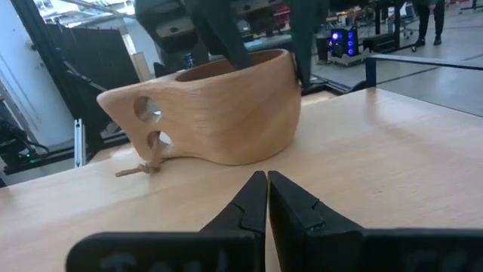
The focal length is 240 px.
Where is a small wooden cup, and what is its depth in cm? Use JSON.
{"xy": [219, 106], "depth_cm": 14.5}
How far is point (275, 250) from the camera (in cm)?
10.1
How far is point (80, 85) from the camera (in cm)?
65.9
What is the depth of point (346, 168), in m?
0.14
